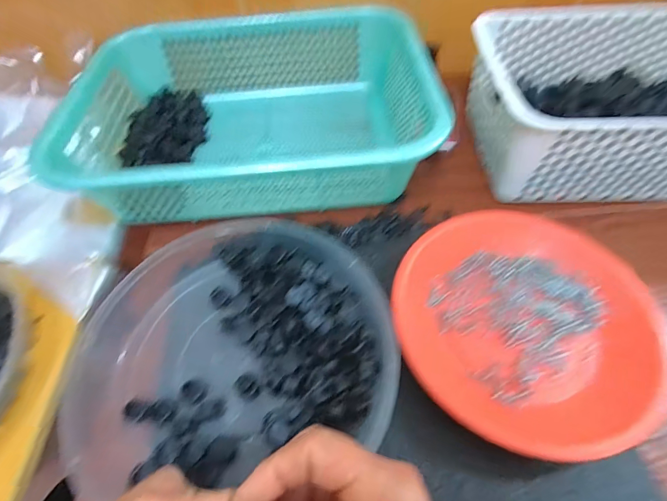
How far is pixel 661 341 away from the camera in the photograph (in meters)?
0.271

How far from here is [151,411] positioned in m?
0.274

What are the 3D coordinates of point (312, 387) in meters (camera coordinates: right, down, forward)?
(-0.016, 0.102, 0.274)

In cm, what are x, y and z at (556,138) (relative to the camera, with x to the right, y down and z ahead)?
(19.2, -9.7, 30.9)

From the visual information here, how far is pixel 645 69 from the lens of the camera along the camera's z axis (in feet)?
1.471

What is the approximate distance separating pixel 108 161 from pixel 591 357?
1.669ft

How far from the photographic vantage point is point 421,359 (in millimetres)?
273

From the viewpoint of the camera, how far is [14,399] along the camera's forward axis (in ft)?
0.962

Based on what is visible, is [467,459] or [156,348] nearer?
[467,459]

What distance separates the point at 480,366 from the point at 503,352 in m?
0.023

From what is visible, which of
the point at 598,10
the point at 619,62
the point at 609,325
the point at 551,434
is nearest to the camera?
the point at 551,434

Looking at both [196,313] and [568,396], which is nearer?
[568,396]

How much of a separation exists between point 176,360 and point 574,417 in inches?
11.92

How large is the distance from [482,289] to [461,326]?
0.041 meters

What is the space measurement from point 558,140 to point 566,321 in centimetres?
15.3

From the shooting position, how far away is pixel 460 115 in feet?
1.540

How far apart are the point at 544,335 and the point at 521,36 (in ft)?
1.142

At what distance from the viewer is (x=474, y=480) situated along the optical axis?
24.7cm

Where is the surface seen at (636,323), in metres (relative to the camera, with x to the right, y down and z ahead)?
(0.231, 0.055, 0.281)

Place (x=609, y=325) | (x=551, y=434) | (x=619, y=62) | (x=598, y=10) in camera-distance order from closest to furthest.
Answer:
(x=551, y=434)
(x=609, y=325)
(x=598, y=10)
(x=619, y=62)

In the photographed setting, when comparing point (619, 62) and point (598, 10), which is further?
point (619, 62)

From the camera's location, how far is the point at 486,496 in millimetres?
243

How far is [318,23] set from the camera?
1.550 feet
